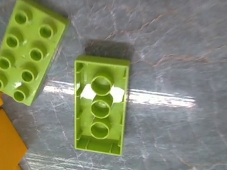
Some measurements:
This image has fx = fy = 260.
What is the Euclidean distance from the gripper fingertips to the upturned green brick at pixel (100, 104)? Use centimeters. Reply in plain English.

The Euclidean distance from the gripper fingertips to the upturned green brick at pixel (100, 104) is 7.4 centimeters.

